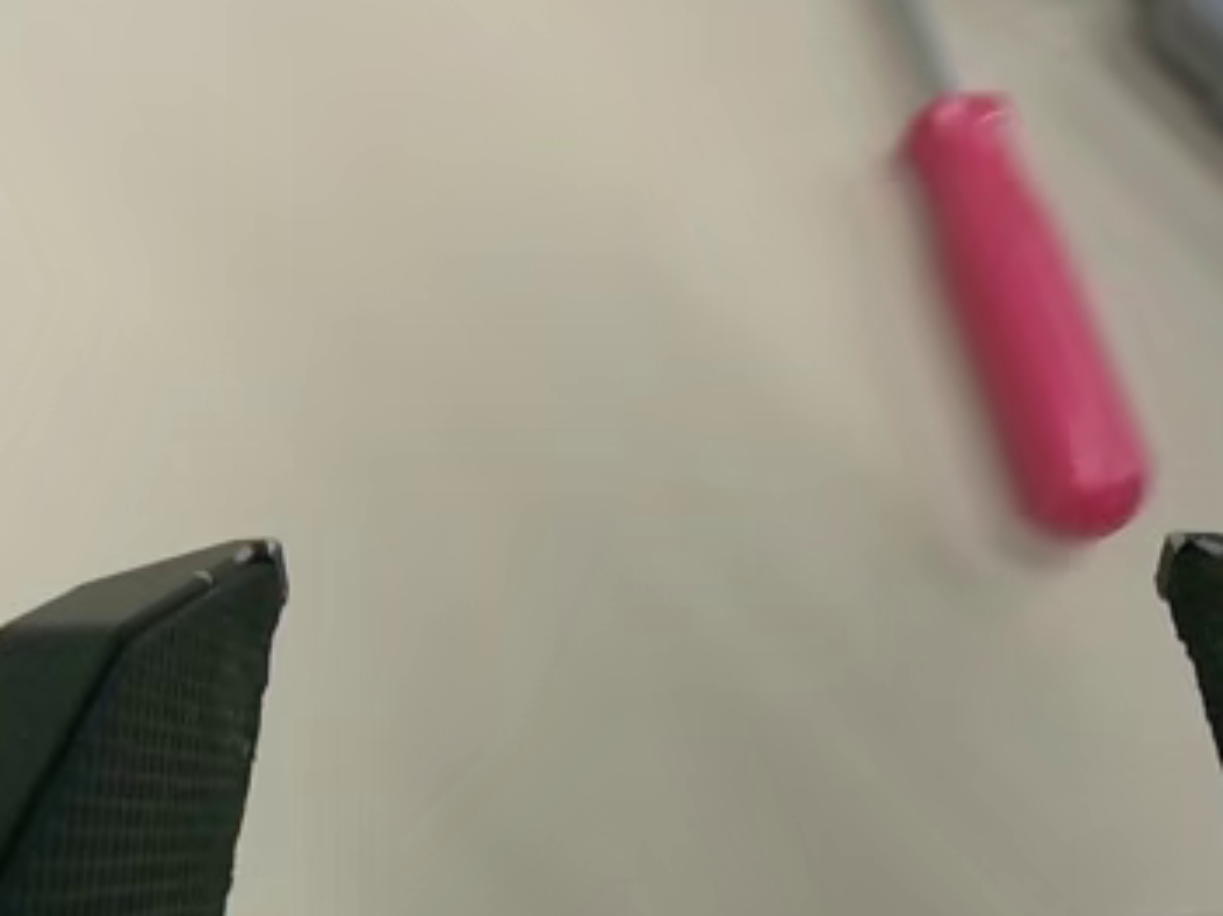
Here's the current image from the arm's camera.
[request] Is the width of the screwdriver handle seen at (1060, 416) over 0.009 metres? Reply YES or NO.
[reply] YES.
[request] Identify the direction, left or right, in which the screwdriver handle seen at (1060, 416) must move to be horizontally centred in the picture.
[reply] Left.
